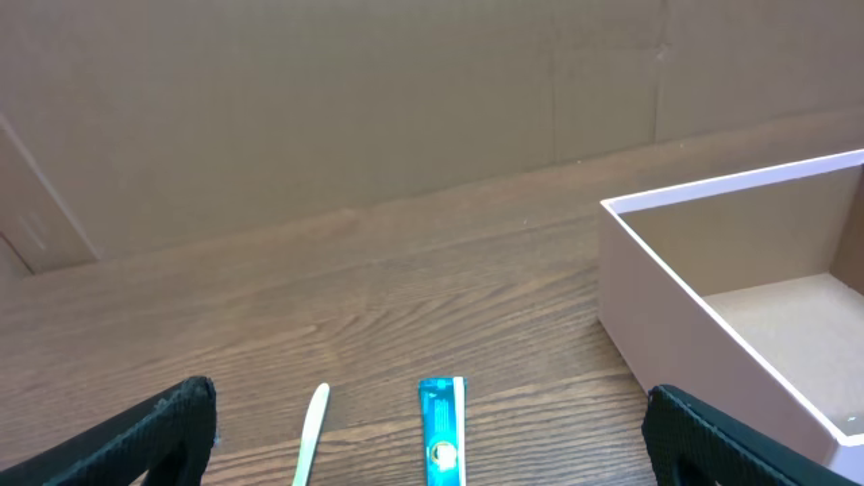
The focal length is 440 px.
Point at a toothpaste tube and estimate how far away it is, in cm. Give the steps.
Position in the image: (442, 390)
Opposite edges: (425, 431), (464, 431)
Apparent size = 464 - 425 = 39 px
Actual size ~ 2.4 cm
Depth = focal length * actual size / apparent size = 440 * 2.4 / 39 = 27.1 cm
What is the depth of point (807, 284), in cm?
33.5
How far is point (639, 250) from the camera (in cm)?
24.6
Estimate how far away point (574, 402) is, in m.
0.283
